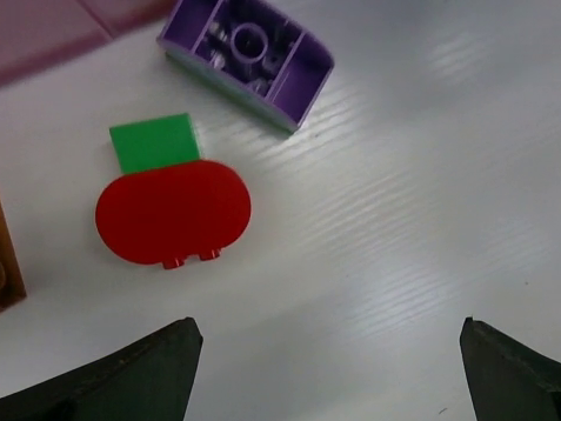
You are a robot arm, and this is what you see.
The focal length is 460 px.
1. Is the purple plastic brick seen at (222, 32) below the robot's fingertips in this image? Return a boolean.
false
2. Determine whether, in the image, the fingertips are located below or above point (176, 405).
above
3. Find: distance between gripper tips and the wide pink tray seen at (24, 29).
7.1 inches
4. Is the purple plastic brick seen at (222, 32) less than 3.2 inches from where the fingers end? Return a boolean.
false
